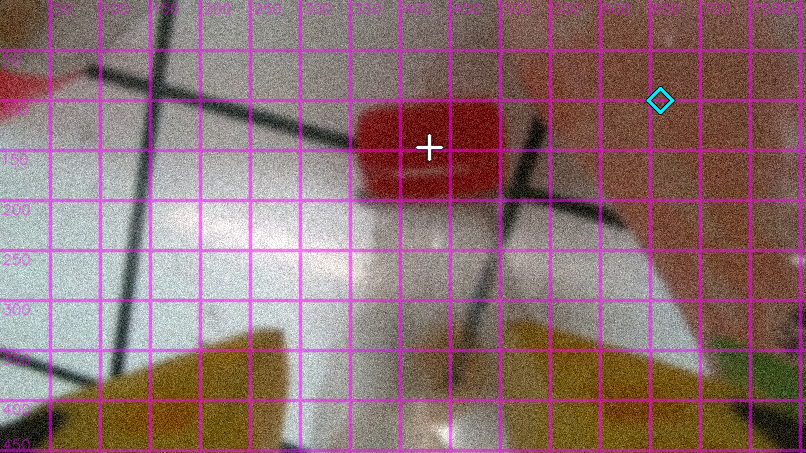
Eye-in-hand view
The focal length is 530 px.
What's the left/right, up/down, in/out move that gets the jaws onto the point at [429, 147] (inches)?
I'd say 0.3in right, 1.2in up and 0.8in forward.
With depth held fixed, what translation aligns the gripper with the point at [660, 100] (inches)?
1.5in right and 1.9in up in the gripper's own frame.
